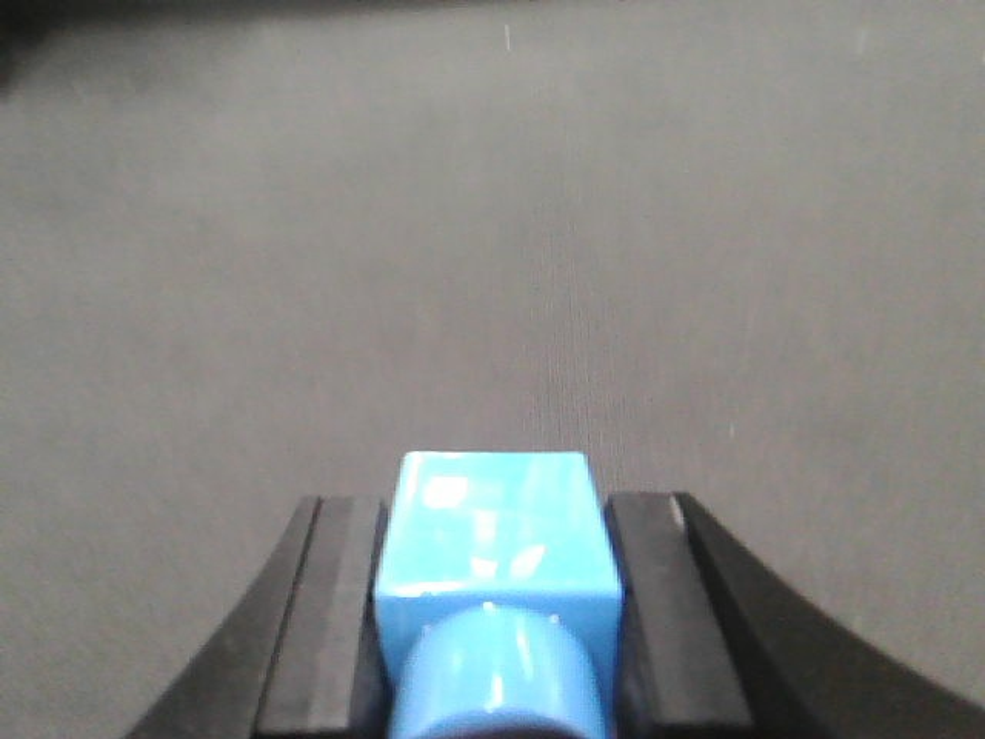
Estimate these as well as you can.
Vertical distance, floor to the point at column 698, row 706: 8.4 inches
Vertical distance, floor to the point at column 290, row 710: 8.7 inches
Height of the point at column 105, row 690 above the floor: 0.0 inches
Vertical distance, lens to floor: 11.7 inches
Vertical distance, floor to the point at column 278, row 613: 8.4 inches
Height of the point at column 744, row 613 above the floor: 8.5 inches
